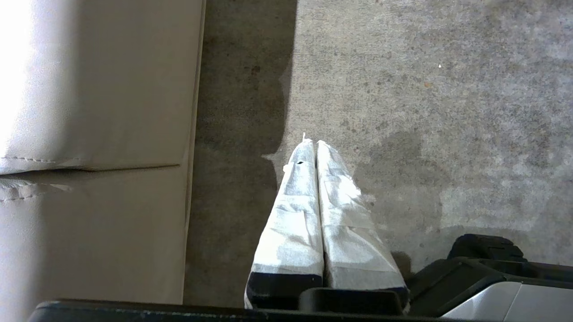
Q: I'd like to know which is nearer the camera: the point at (451, 162) or the beige sofa located at (103, 134).
A: beige sofa located at (103, 134)
Q: I'd like to know which is nearer the camera: the point at (488, 203) or the point at (129, 264).
A: point at (129, 264)
Q: I'd like to know which is nearer the camera: the point at (352, 48) or the point at (114, 66).
A: point at (114, 66)
Q: What's the straight distance from the point at (27, 61) over to the beige sofa located at (103, 134) (cm)? Just the number.
A: 6.2
Q: What's the distance from my viewpoint to the point at (50, 61) (cm)? Just the number.
A: 15.9
Q: What is the distance between the camera and the point at (27, 61) (cm)? Just the number.
A: 15.5
